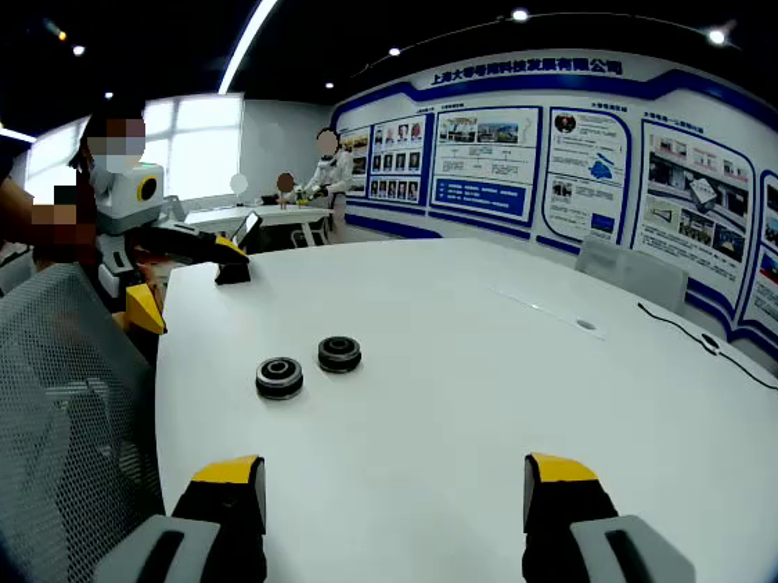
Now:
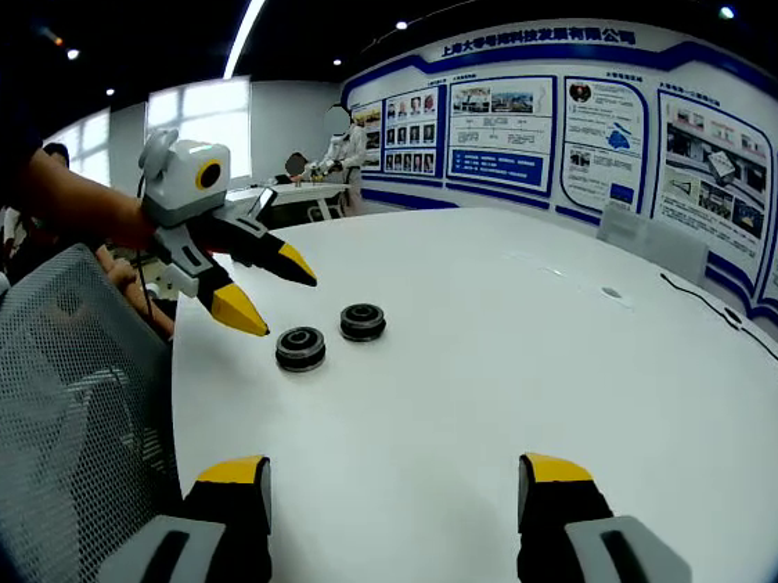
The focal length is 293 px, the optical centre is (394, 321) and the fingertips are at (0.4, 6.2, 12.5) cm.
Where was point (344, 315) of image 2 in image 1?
[321, 346]
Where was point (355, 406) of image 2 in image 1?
[331, 435]
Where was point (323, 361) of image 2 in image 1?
[301, 391]
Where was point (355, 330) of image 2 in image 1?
[331, 362]
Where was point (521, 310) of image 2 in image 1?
[494, 345]
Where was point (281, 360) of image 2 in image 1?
[261, 388]
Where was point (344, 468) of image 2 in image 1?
[320, 493]
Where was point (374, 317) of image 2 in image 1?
[350, 350]
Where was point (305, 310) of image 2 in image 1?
[283, 339]
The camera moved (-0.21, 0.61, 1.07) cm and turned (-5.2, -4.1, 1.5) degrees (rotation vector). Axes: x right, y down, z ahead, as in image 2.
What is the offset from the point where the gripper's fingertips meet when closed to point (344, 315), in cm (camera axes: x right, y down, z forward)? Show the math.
In image 1: (321, 346)
Lens distortion: small
Corrected for the turn = (321, 346) rotated by (5.2, 4.1, -1.5) degrees = (343, 321)
Parallax in y = 321 − 315 = 6 px, too small to triangulate
Depth ≈ 27.6 cm
Right of the camera = (x − centre x) × depth / focal length = (344 − 394) × 27.6 / 293 = -4.7 cm
Down from the camera = (y − centre y) × depth / focal length = (315 − 321) × 27.6 / 293 = -0.6 cm
From the fingertips = (right, down, depth) − fingertips = (-4.7, -0.6, 27.6) − (0.4, 6.2, 12.5) = (-5.1, -6.8, 15.1) cm
Between the fingers? no
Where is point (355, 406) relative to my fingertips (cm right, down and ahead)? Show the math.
In image 1: (331, 435)
Lens distortion: small
Corrected for the turn = (331, 435) rotated by (5.2, 4.1, -1.5) degrees = (357, 405)
Parallax in x = 357 − 355 = 2 px, too small to triangulate
Depth ≈ 20.0 cm
Right of the camera ≈ -2.8 cm
Down from the camera ≈ 6.0 cm
From the fingertips = (right, down, depth) − fingertips = (-2.8, 6.0, 20.0) − (0.4, 6.2, 12.5) = (-3.2, -0.2, 7.5) cm
Between the fingers? no
